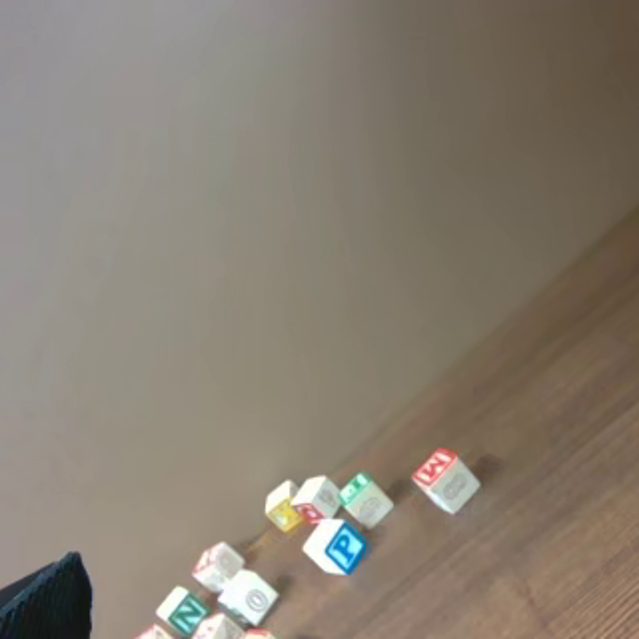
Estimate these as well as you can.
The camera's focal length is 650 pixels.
**Work out how far the blue-lettered cube at pixel [336, 542] is from the camera's viewpoint. Tell me briefly.**
Approximately 48.9 cm.

**Could you tell me whether the blue-lettered cube at pixel [336, 542] would fit into a gap 2 cm wide?**
no

